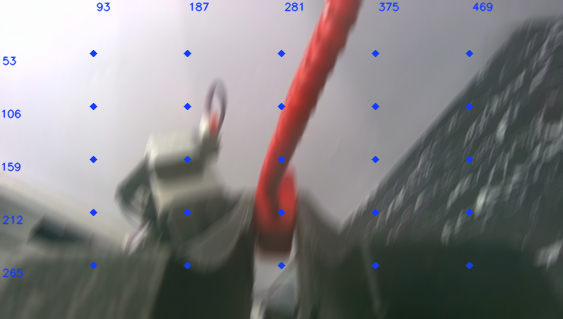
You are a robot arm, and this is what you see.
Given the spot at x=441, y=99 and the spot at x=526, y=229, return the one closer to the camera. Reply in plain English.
Of the spot at x=526, y=229 and the spot at x=441, y=99, the one nearer the lens is the spot at x=526, y=229.
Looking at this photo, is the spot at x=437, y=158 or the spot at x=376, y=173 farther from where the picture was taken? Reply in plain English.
Between the spot at x=437, y=158 and the spot at x=376, y=173, the greater distance from the camera belongs to the spot at x=376, y=173.
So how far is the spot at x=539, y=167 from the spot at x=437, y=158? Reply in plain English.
The real-world distance between the spot at x=539, y=167 and the spot at x=437, y=158 is approximately 19.6 cm.
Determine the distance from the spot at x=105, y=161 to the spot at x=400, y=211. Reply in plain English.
The vector from the spot at x=105, y=161 to the spot at x=400, y=211 has a length of 72.9 cm.
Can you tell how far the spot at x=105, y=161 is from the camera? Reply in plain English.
From the lens, the spot at x=105, y=161 is about 73.9 cm away.
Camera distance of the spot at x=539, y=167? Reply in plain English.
Looking through the camera, the spot at x=539, y=167 is about 41.3 cm away.
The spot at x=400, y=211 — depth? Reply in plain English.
In camera coordinates, the spot at x=400, y=211 has a depth of 61.0 cm.
